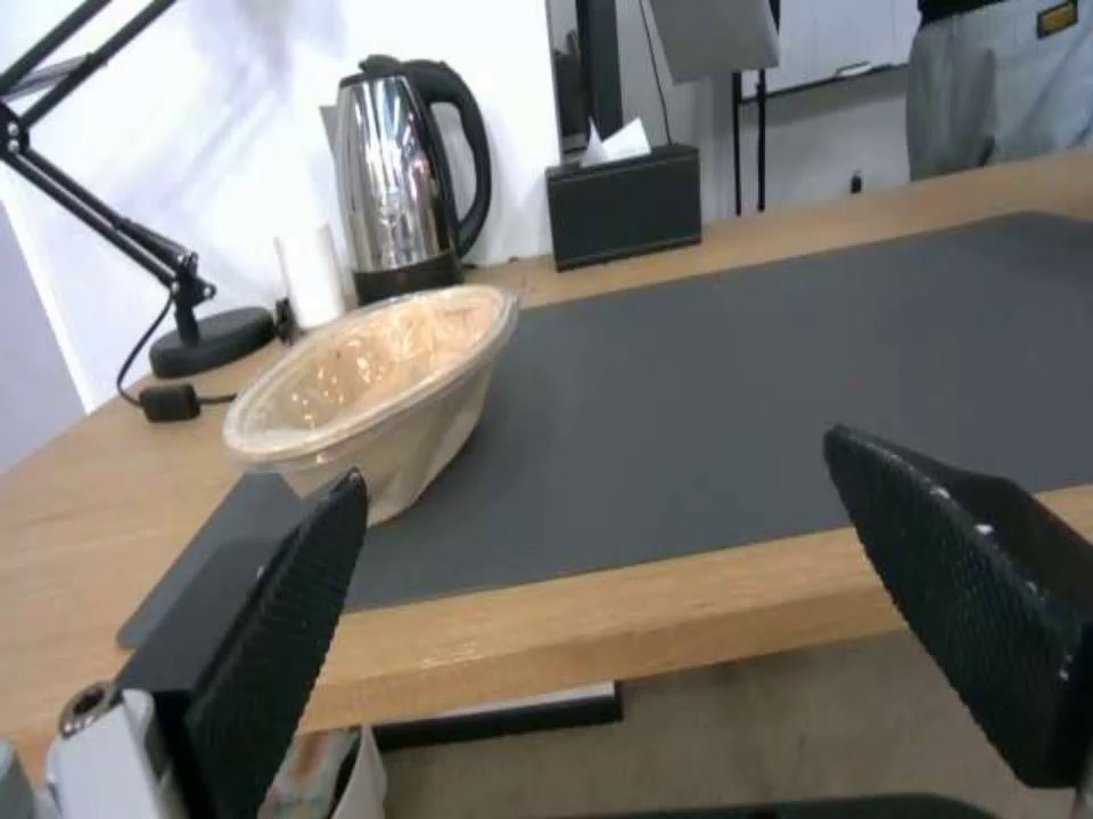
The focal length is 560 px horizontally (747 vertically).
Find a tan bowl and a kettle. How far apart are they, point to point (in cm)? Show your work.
Tan bowl: at (393, 373), depth ≈ 40.7 cm
Kettle: at (408, 240), depth ≈ 71.2 cm
Difference in the image plane ≈ 16.0 cm
Depth difference = 71.2 - 40.7 = 30.5 cm
Distance = sqrt(difference in the image plane^2 + depth difference^2) = sqrt(16.0^2 + 30.5^2) = 34.4 cm
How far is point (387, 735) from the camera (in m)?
1.158
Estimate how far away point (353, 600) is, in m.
0.270
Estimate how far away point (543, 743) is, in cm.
109.8
